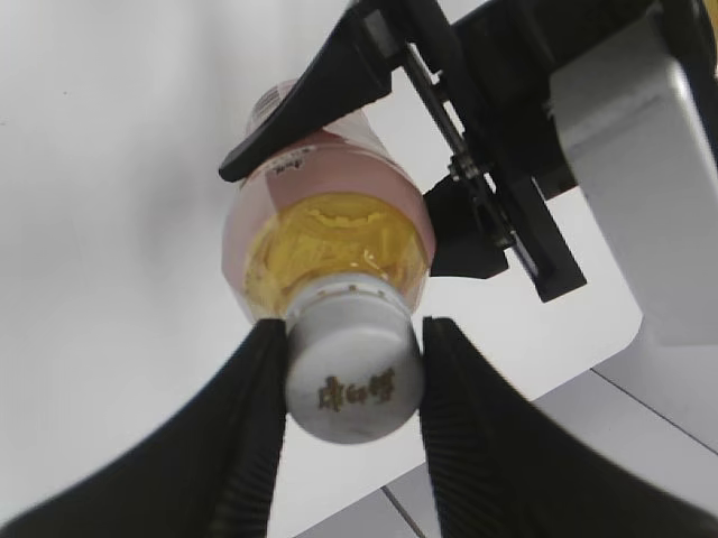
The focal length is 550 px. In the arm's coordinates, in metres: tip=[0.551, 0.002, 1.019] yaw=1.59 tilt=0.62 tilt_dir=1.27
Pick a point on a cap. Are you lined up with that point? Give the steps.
Cap: at (355, 381)
Spot straight below the gripper: (79, 74)
Offset right in the picture ≈ -0.009 m, after correcting for the viewing angle (in raw pixels, the point is right of the landing spot)
Offset up in the picture ≈ 0.011 m, after correcting for the viewing angle (in raw pixels, the point is below the landing spot)
Picture right, in the arm's axes = (cos(yaw), sin(yaw)) = (cos(1.59), sin(1.59)) = (-0.019, 1.000)
Picture up, in the arm's axes = (-sin(yaw), cos(yaw)) = (-1.000, -0.019)
Move = offset right × picture right + offset up × picture up = -0.009 × (-0.019, 1.000) + 0.011 × (-1.000, -0.019) = (-0.011, -0.009) m
Goal = tip + move = (0.551, 0.002) + (-0.011, -0.009) = (0.540, -0.007) m
Length of the move = √((-0.011)² + (-0.009)²) = 0.014 m
Lined up (within 0.02 m)? 0.014 < 0.02, so yes
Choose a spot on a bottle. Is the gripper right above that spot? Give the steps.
Bottle: at (337, 224)
Spot straight below the gripper: (79, 74)
Offset right in the picture ≈ 0.011 m
Offset up in the picture ≈ 0.020 m, after correcting for the viewing angle (in raw pixels, the point is below the landing spot)
Picture right, in the arm's axes = (cos(yaw), sin(yaw)) = (cos(1.59), sin(1.59)) = (-0.019, 1.000)
Picture up, in the arm's axes = (-sin(yaw), cos(yaw)) = (-1.000, -0.019)
Move = offset right × picture right + offset up × picture up = 0.011 × (-0.019, 1.000) + 0.020 × (-1.000, -0.019) = (-0.020, 0.011) m
Goal = tip + move = (0.551, 0.002) + (-0.020, 0.011) = (0.531, 0.013) m
Length of the move = √((-0.020)² + 0.011²) = 0.023 m
Lined up (within 0.02 m)? 0.023 ≥ 0.02, so no
